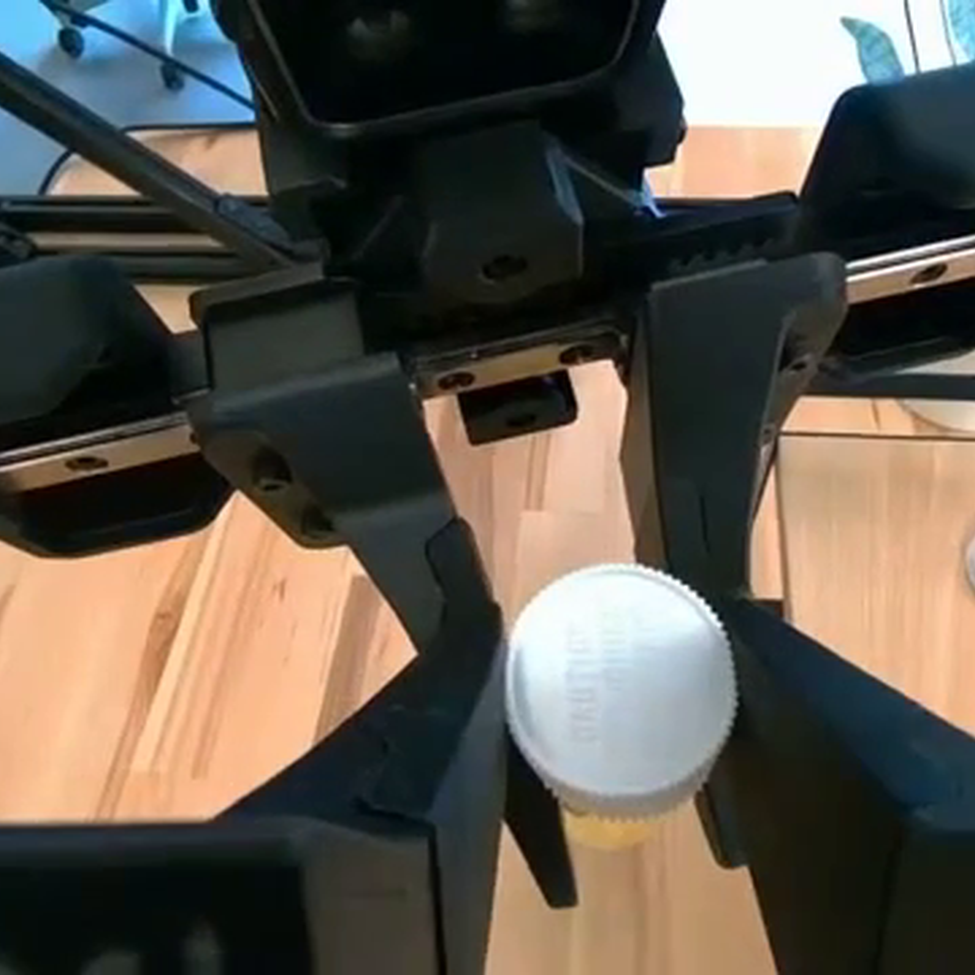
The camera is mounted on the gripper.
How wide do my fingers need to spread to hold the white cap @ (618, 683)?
Around 1 inch

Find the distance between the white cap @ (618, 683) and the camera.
Around 4 inches

